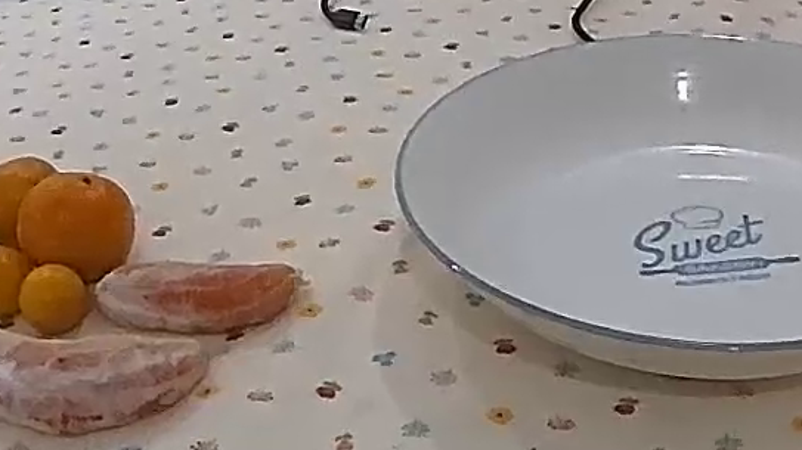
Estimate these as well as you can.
depth of the small yellow fruit at (x=52, y=301)

14.7 in

How wide is the orange at (x=77, y=222), so I know how far to open the claw?

1.7 in

Give me the depth of the peeled citrus segment at (x=142, y=294).

14.5 in

